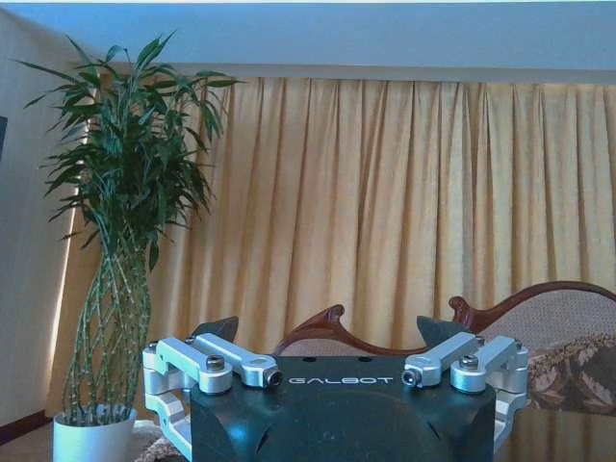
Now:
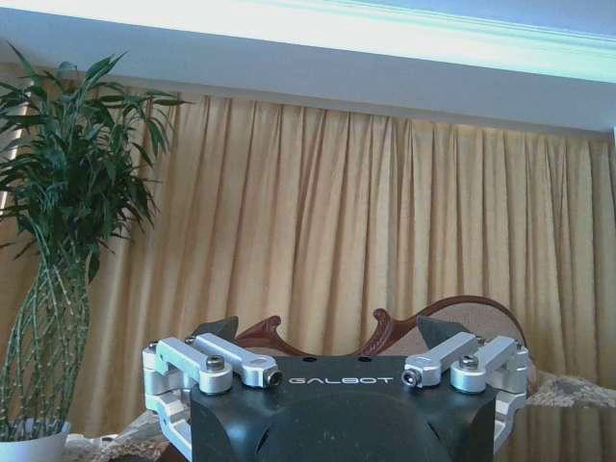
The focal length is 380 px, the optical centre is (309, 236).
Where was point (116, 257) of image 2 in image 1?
[177, 246]
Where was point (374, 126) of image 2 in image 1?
[443, 94]
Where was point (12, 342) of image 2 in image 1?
[79, 329]
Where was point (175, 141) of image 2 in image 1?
[230, 126]
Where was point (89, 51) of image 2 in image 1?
[143, 40]
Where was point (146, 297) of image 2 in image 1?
[207, 287]
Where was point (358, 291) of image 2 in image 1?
[430, 278]
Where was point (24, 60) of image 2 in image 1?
[80, 50]
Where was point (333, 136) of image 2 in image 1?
[396, 109]
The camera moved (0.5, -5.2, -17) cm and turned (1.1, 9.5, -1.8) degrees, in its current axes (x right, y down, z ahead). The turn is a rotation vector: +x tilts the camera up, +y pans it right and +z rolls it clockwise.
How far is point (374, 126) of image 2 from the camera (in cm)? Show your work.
Match in image 1: (443, 94)
Lens distortion: small
Without the rotation = (443, 94) rotated by (-1.1, -9.5, 1.8) degrees = (379, 111)
Disparity in y = 111 - 126 = -15 px
Pixels from centre = 111 - 236 = -125 px
Depth = (focal length · move down - pixels from centre · move ahead) / disparity = (380 · (-5.2) - (-125) · (-17)) / (-15) = (-1976 - 2125) / (-15) = -4101 / (-15) = 273.4 cm
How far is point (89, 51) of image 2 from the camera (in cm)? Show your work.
Match in image 1: (143, 40)
Lens distortion: small
Without the rotation = (143, 40) rotated by (-1.1, -9.5, 1.8) degrees = (71, 25)
Disparity in y = 25 - 51 = -26 px
Pixels from centre = 25 - 236 = -211 px
Depth = (focal length · move down - pixels from centre · move ahead) / disparity = (380 · (-5.2) - (-211) · (-17)) / (-26) = (-1976 - 3587) / (-26) = -5563 / (-26) = 214.0 cm
